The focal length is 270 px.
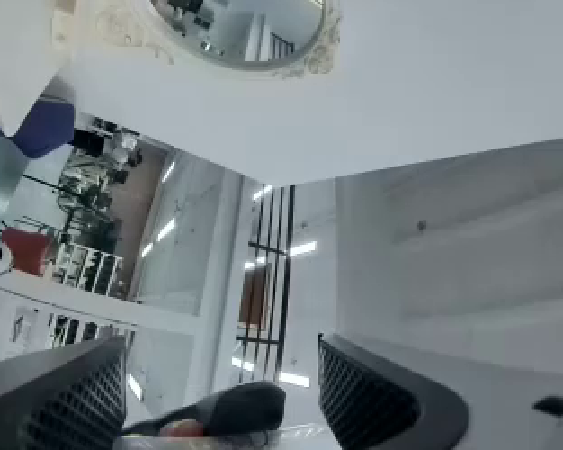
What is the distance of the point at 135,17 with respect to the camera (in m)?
0.597

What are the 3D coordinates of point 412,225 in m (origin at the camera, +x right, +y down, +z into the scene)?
(2.207, 0.030, 4.518)

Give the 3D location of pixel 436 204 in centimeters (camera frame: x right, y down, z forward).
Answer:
(254.2, -31.1, 432.7)

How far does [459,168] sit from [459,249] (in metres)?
1.279

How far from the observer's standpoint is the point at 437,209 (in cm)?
429.2

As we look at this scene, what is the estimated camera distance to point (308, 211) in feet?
16.265

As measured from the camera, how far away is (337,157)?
1.329 meters

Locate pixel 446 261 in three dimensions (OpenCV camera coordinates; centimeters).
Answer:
(258.4, 58.2, 408.1)

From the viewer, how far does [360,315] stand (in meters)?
4.681

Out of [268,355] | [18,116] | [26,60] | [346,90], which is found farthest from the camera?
[268,355]

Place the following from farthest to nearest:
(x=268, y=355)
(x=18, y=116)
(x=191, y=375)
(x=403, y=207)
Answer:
(x=403, y=207)
(x=268, y=355)
(x=191, y=375)
(x=18, y=116)

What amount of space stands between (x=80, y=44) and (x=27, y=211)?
3751mm

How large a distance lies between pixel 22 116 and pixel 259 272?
10.806 ft

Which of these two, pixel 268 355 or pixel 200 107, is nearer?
pixel 200 107

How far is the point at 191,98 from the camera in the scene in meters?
0.945

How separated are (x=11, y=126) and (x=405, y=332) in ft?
16.825

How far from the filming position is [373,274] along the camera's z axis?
4.751m

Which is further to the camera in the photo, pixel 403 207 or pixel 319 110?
pixel 403 207

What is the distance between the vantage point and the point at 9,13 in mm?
301

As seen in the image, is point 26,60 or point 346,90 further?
point 346,90

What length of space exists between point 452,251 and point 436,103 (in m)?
3.826

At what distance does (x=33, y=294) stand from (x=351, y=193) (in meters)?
5.068

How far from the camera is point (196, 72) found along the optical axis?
0.821m
